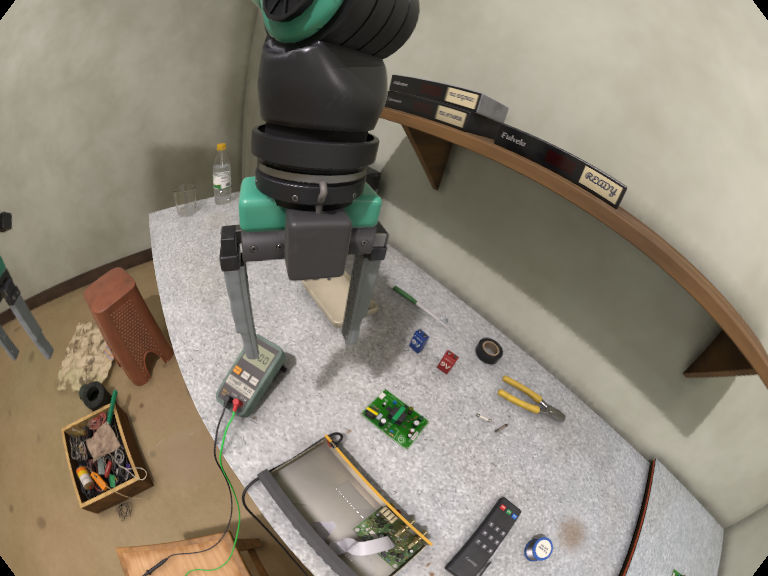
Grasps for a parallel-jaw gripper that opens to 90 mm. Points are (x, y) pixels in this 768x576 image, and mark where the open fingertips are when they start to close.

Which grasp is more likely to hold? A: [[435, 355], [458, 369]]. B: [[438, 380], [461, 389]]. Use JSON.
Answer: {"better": "A", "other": "misses"}

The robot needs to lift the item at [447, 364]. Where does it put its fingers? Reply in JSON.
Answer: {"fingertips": [[434, 356], [456, 373]]}

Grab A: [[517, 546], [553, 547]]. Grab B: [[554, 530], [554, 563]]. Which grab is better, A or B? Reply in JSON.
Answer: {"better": "A", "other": "misses"}

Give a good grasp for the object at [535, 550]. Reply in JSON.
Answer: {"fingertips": [[534, 566], [535, 533]]}

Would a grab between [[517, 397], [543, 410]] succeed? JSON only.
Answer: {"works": false, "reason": "finger_hits_object"}

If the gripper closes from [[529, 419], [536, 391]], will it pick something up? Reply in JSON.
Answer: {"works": true}

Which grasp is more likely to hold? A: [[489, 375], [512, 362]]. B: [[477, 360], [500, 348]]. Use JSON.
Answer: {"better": "B", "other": "misses"}

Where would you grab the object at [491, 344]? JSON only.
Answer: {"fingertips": [[473, 342], [502, 363]]}

